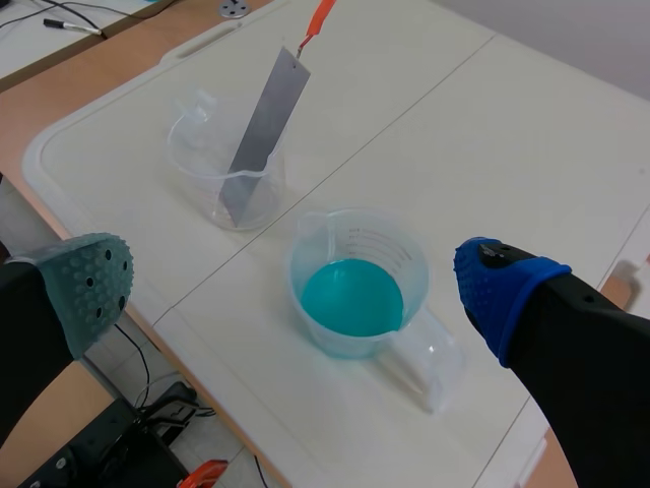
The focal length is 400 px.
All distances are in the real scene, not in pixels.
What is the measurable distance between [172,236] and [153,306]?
69 millimetres

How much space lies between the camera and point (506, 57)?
0.499 metres

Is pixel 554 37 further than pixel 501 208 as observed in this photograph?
Yes

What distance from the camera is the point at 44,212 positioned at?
1.266ft

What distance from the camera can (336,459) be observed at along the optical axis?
279 millimetres

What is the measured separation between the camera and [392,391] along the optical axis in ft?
0.991

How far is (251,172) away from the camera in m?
0.304

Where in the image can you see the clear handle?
(427,358)

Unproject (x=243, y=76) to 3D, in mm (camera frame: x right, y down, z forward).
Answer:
(-106, -200, 479)

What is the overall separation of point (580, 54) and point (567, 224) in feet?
1.179

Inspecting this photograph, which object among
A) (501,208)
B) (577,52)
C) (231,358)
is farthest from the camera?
(577,52)

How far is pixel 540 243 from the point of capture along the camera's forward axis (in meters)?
0.368

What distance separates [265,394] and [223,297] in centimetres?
8.9

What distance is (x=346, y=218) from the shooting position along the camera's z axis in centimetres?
28.5

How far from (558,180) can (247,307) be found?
1.093 feet

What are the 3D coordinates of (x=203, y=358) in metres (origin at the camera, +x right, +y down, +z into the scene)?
(-0.100, 0.092, 0.313)

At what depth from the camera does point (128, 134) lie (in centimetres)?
42.8

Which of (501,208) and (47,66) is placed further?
(47,66)
